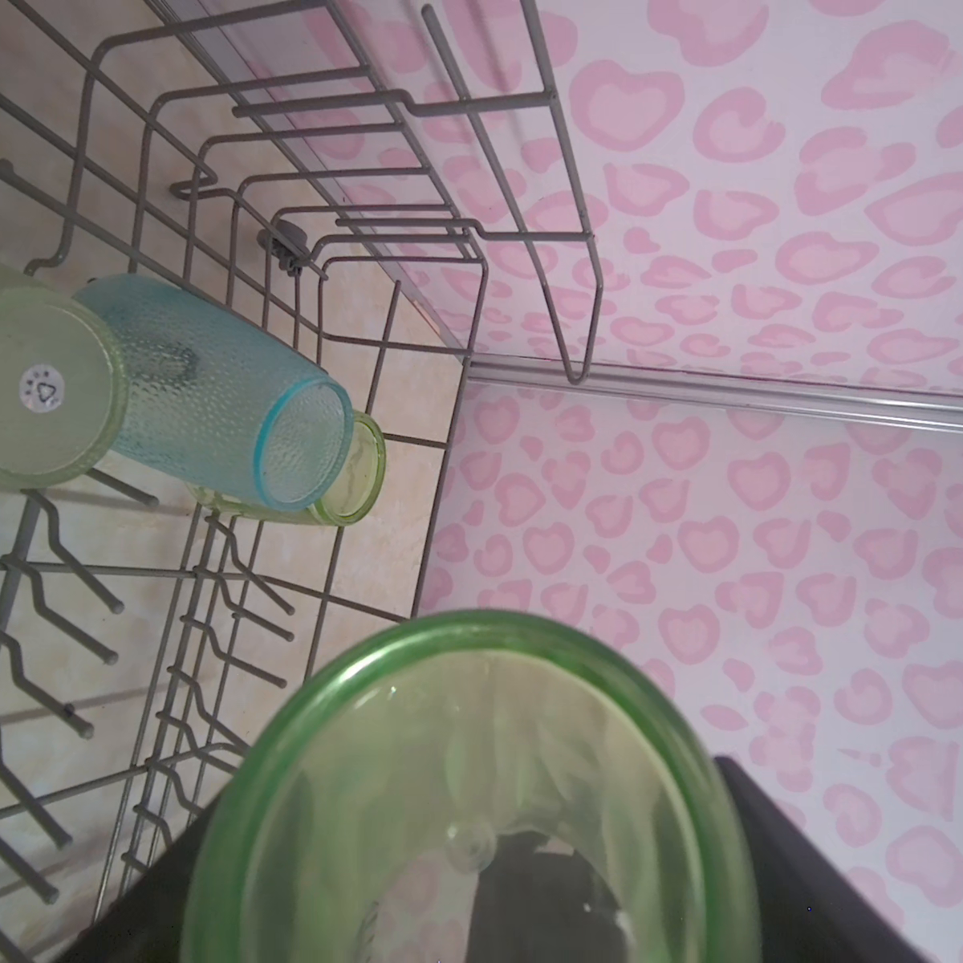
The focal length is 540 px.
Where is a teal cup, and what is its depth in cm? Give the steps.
Pixel: (219, 408)
Opposite edges: (169, 474), (236, 316)
Span in pixels = √((236 − 169)² + (474 − 316)²) = 172 px
Actual span ≈ 6.9 cm
Depth = focal length × actual span ÷ span in pixels = 540 × 6.9 ÷ 172 = 21.7 cm
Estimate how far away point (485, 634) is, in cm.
8.2
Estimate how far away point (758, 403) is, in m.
0.680
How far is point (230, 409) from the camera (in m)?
0.213
